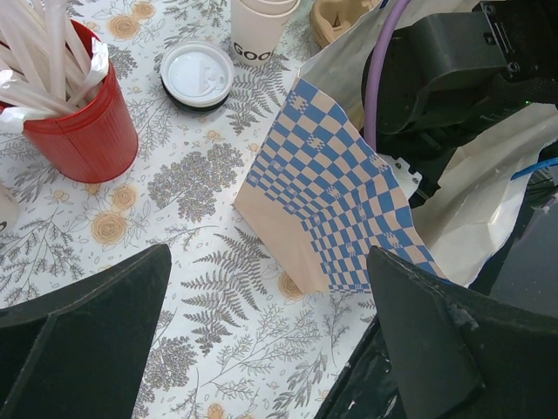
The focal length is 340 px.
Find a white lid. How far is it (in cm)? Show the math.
Position in the image: (196, 69)
Edges: (164, 56), (230, 89)
Apparent size = sqrt((230 - 164)**2 + (89 - 56)**2) = 74 px
Actual size ~ 9.5 cm
Depth = focal length * actual size / apparent size = 340 * 9.5 / 74 = 43.6 cm
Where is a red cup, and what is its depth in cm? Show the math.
Position in the image: (90, 144)
Edges: (51, 163), (127, 111)
Apparent size = sqrt((127 - 51)**2 + (163 - 111)**2) = 92 px
Actual size ~ 9.8 cm
Depth = focal length * actual size / apparent size = 340 * 9.8 / 92 = 36.2 cm
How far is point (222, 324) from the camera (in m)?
0.411
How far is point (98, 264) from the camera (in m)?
0.398
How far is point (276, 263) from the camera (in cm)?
44.3
